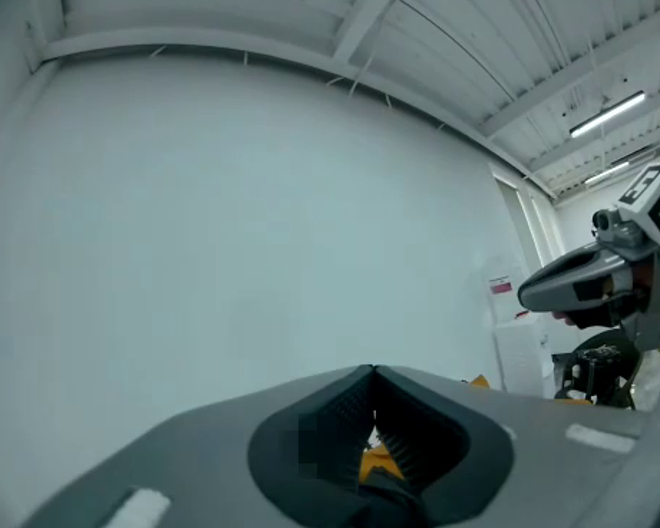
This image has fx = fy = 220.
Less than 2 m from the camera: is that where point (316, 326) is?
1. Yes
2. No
1.

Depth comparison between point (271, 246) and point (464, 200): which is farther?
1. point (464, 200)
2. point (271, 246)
1.

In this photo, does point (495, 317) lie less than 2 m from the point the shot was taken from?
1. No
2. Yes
2.

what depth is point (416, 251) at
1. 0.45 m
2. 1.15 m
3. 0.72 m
2.

